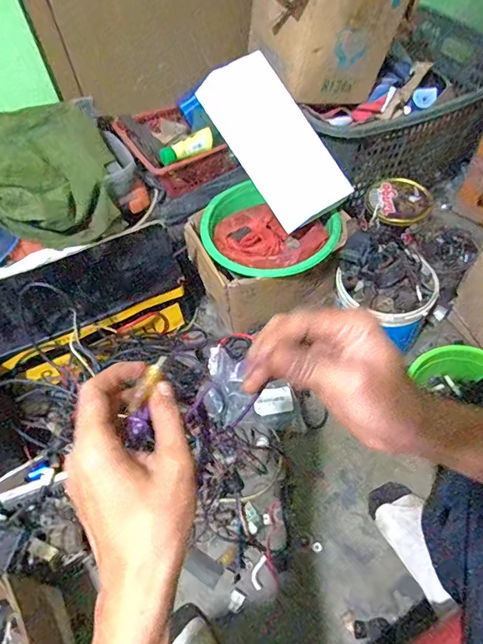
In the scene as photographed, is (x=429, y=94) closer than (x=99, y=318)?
No

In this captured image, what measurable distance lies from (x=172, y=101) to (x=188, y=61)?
8.9 cm

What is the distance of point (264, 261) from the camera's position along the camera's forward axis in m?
0.807

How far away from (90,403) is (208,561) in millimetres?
575

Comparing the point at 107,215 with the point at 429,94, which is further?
the point at 429,94

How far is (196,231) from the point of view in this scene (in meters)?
0.885

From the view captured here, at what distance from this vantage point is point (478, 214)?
42.33 inches

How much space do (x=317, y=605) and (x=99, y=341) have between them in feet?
1.948

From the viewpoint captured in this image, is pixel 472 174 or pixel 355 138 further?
pixel 472 174

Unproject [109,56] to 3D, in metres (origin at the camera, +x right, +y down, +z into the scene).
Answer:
(-0.282, -0.567, 0.915)

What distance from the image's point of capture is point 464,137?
101.7 cm

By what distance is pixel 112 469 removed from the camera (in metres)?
0.244

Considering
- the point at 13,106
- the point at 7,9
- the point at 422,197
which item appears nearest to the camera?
the point at 7,9

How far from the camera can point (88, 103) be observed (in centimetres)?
86.6

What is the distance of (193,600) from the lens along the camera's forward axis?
2.239ft

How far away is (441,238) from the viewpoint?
0.905 meters

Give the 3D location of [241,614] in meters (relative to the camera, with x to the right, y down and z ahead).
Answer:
(-0.001, 0.458, 0.672)

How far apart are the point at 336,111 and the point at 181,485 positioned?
88.9 cm

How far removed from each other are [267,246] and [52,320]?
1.393 feet

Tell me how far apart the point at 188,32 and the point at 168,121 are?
0.616 feet

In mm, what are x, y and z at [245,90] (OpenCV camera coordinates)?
(7, -452, 838)

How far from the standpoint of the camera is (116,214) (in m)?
0.844

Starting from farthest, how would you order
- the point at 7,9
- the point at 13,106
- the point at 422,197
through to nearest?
the point at 422,197 > the point at 13,106 > the point at 7,9
